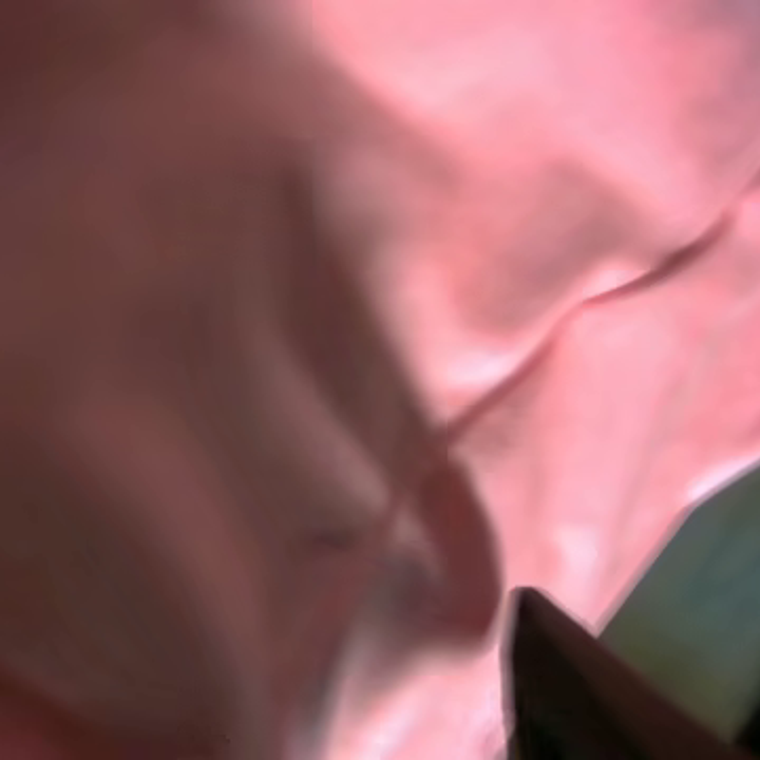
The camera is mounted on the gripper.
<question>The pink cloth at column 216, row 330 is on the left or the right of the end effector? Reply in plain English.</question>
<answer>With the gripper as reference, the pink cloth at column 216, row 330 sits to the left.</answer>
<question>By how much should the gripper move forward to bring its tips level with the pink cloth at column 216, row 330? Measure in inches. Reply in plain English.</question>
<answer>Looking down the gripper's axis, the fingertips are behind the pink cloth at column 216, row 330 by 0.6 in.</answer>
